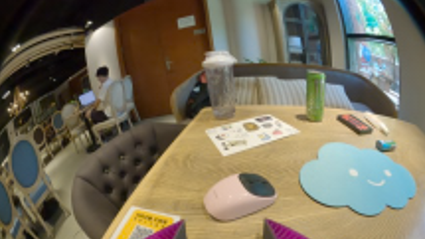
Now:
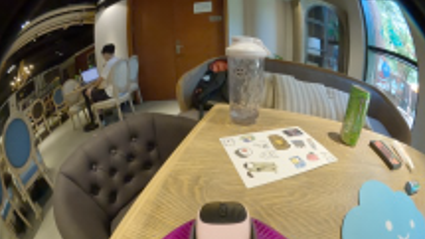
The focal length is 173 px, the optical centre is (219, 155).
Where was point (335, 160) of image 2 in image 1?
[297, 132]
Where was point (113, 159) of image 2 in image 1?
[122, 163]
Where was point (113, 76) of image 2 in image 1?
[110, 97]
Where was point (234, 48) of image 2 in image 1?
[208, 61]
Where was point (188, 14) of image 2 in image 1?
[173, 31]
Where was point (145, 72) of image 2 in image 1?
[139, 91]
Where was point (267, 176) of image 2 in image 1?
[239, 148]
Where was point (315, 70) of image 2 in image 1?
[295, 67]
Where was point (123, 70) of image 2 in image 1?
[119, 90]
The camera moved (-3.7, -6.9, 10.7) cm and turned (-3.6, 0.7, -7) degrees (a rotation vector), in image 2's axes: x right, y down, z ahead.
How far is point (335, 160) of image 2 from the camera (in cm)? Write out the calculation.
In image 1: (297, 132)
Lens distortion: too large to triangulate
Depth ≈ 30.0 cm
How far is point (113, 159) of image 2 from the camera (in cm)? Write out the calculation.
In image 1: (122, 163)
Lens distortion: too large to triangulate
Depth ≈ 52.0 cm
